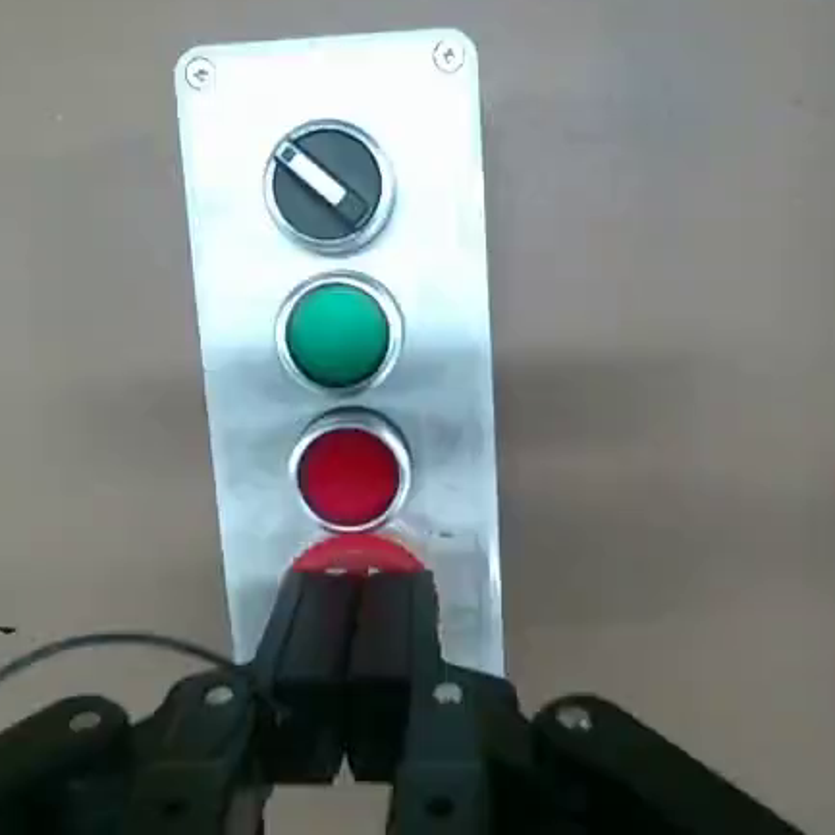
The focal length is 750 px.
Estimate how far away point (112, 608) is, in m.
0.266
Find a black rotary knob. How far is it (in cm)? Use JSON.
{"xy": [324, 184], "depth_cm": 16.4}
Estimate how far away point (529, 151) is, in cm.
23.9
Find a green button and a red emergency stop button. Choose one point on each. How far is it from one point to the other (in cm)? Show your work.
Green button: at (336, 332), depth ~ 17.2 cm
Red emergency stop button: at (355, 556), depth ~ 17.4 cm
Gap in the image plane ~ 5.2 cm
Depth gap = 17.4 - 17.2 = 0.2 cm
Distance = sqrt(gap in the image plane**2 + depth gap**2) = sqrt(5.2**2 + 0.2**2) = 5.2 cm
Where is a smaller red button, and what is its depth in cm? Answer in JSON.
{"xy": [348, 477], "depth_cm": 17.5}
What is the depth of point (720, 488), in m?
0.254
